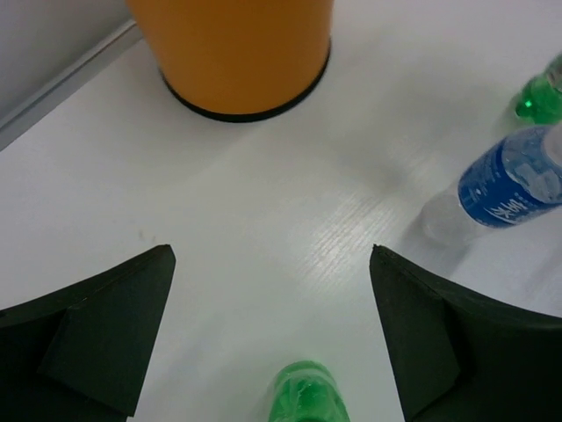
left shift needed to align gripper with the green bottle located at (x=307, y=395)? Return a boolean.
false

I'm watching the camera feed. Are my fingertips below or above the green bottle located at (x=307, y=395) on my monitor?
above

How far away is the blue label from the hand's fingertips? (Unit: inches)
~8.0 inches

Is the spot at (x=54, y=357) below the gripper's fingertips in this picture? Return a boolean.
true

